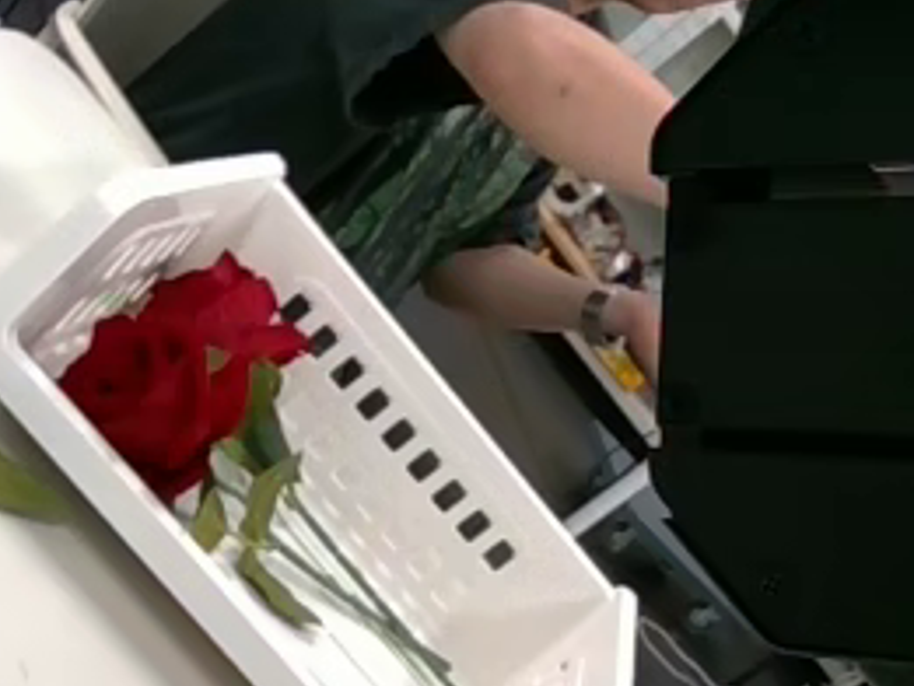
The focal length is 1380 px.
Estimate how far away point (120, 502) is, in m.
0.61
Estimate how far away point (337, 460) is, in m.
0.86
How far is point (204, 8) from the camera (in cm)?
131.6
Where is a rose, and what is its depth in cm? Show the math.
Location: (159, 386)
Opposite edges: (136, 311), (243, 418)
Size in pixels = √((243 − 136)² + (418 − 311)²) = 151 px
Actual size ≈ 7.0 cm
Distance from the camera = focal length × actual size ÷ size in pixels = 1380 × 7.0 ÷ 151 = 64.0 cm
